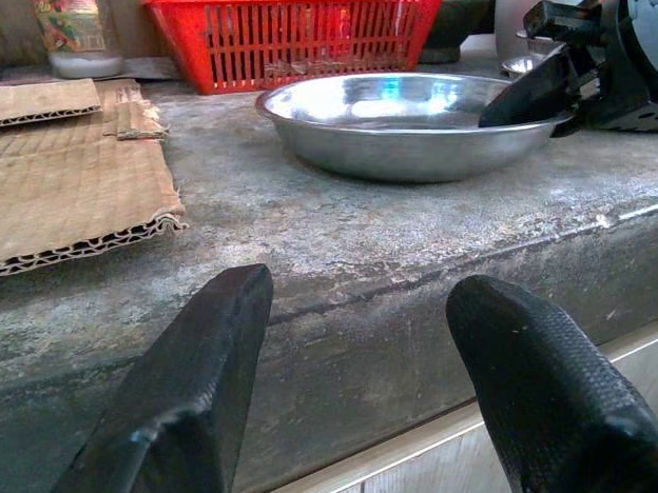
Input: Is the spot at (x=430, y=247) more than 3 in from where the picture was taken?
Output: yes
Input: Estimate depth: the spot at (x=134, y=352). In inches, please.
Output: 4.3 in
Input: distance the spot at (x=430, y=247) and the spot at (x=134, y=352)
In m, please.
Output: 0.098 m
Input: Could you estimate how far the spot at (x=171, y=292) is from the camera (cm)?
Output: 12.7 cm
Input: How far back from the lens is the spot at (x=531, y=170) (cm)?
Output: 21.4 cm
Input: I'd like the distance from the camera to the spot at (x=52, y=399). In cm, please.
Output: 10.4 cm
